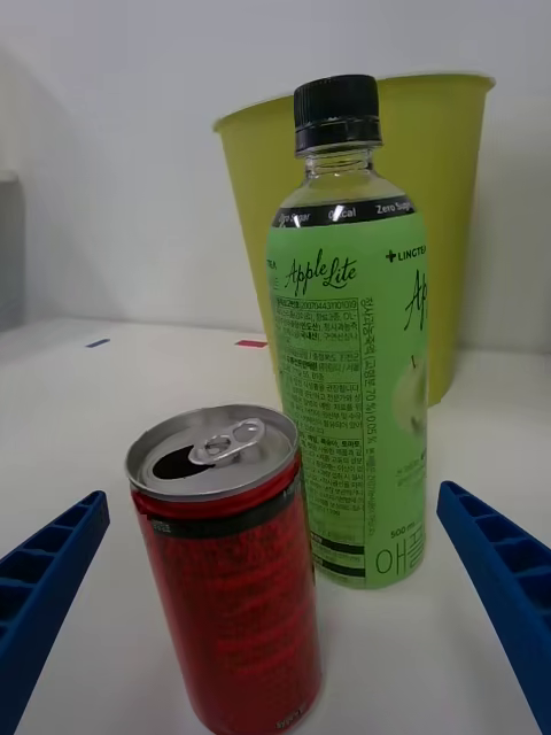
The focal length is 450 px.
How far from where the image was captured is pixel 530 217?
0.40 meters

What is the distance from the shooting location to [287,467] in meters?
0.12

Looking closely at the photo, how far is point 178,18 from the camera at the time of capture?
501mm

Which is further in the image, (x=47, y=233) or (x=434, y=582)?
(x=47, y=233)

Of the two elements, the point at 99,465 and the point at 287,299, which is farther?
the point at 99,465

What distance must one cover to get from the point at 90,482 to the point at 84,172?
1.769 feet

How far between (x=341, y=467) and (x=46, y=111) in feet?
2.42

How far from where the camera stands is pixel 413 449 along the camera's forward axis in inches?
7.24

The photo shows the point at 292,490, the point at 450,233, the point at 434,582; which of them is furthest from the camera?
the point at 450,233

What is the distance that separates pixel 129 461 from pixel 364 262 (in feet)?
0.32

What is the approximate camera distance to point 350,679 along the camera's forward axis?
16.8 cm

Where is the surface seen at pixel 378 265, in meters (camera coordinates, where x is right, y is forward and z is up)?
(0.035, 0.151, 0.034)

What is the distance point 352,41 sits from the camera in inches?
16.47

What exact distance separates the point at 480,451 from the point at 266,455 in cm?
21.8

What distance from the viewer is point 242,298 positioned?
0.61 m

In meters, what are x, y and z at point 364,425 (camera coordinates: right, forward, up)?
(0.034, 0.171, -0.022)

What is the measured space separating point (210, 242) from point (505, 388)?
402 millimetres

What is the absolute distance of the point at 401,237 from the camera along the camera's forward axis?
0.15 m

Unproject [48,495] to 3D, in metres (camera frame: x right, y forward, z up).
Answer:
(-0.153, 0.304, -0.086)

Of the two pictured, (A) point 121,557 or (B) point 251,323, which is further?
(B) point 251,323

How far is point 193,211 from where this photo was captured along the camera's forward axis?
0.59m

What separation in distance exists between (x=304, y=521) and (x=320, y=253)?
8.7cm

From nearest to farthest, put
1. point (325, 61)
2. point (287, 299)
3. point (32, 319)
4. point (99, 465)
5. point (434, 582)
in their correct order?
point (287, 299), point (434, 582), point (99, 465), point (325, 61), point (32, 319)
